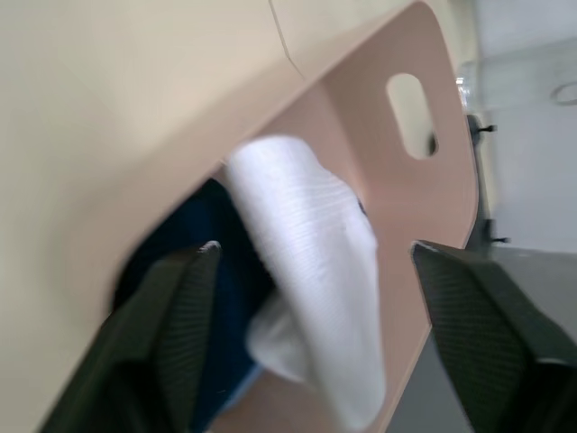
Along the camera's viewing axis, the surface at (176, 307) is 0.065 m out.
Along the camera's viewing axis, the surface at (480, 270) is 0.072 m out.
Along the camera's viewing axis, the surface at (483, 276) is 0.070 m out.
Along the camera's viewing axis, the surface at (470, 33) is 0.559 m out.
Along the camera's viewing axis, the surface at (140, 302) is 0.064 m out.
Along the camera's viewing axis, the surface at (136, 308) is 0.063 m out.
